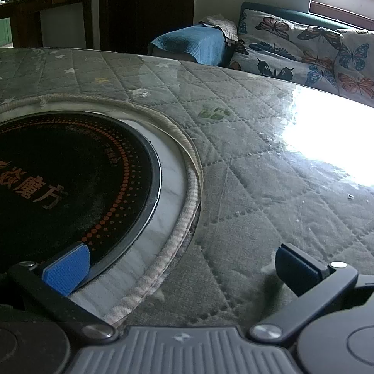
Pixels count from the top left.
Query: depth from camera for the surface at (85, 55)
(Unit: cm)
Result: 47.3 centimetres.
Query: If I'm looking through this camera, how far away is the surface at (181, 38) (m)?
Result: 1.133 metres.
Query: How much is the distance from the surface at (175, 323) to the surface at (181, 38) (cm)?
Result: 123.5 centimetres.
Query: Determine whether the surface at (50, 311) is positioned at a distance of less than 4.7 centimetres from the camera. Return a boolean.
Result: False
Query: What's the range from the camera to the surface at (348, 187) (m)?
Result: 0.211 metres.
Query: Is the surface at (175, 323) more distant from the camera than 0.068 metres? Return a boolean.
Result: True
